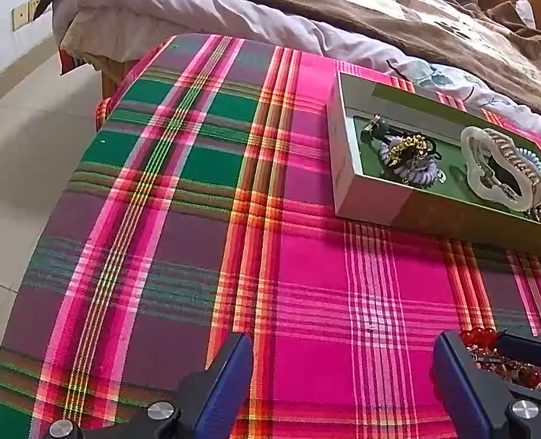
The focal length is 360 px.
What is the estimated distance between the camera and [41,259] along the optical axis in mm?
168

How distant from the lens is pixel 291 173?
0.248 meters

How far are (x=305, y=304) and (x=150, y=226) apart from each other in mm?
95

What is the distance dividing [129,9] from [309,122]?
20.76 inches

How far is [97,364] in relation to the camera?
14.1 centimetres

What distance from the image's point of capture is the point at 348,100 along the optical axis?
31.6 centimetres

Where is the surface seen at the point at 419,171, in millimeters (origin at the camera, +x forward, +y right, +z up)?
(264, 114, 39)

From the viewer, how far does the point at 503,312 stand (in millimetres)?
200

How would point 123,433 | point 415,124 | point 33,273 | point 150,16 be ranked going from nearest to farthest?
point 123,433 → point 33,273 → point 415,124 → point 150,16

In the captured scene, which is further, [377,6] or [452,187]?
[377,6]

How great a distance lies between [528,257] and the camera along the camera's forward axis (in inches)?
9.52

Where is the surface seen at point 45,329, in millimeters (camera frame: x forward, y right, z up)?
(145, -111, -49)

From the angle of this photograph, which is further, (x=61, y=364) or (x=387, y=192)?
(x=387, y=192)

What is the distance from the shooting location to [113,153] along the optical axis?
0.745ft

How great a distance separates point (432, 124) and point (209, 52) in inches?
9.41

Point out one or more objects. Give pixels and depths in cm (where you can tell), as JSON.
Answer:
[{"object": "red bracelet", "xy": [480, 338]}, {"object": "plaid-covered table", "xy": [232, 243], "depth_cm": 19.9}, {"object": "box", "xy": [380, 202], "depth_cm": 21.4}]

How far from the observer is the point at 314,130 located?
0.288 m

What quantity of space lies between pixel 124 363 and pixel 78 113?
3.775 feet
